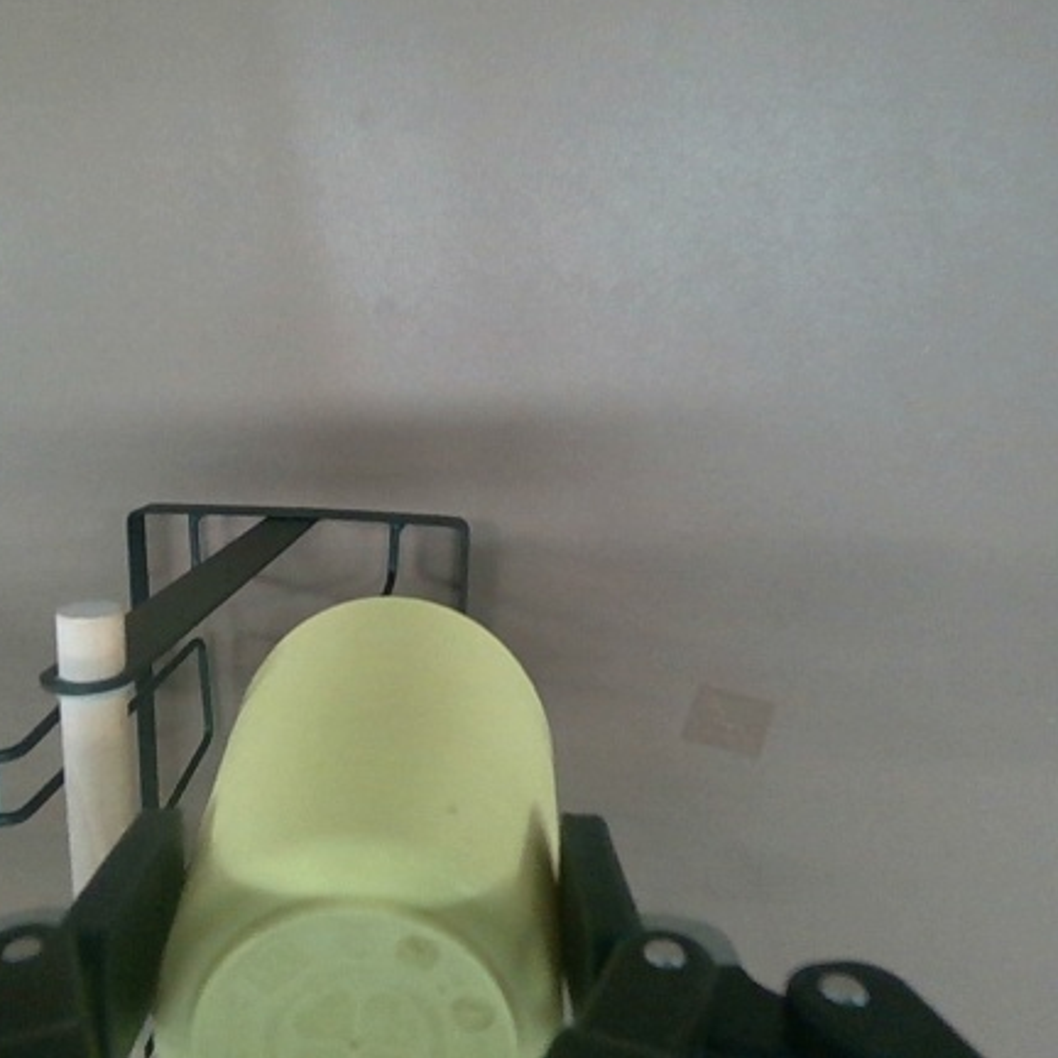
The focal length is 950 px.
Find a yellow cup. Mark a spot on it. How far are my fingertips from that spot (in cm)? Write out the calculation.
Where the fingertips would meet: pixel (377, 858), depth: about 16.4 cm
Yellow cup: pixel (366, 939), depth: about 11.8 cm
Ahead = object depth - fingertip depth = 11.8 - 16.4 = -4.6 cm
Right of the fingertips: about 0.2 cm
Down from the fingertips: about -0.6 cm
Distance = sqrt(ahead^2 + right^2 + down^2) = sqrt((-4.6)^2 + 0.2^2 + (-0.6)^2) = 4.6 cm
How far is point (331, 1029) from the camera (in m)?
0.121
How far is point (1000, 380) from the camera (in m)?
0.324
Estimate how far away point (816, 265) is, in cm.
32.4
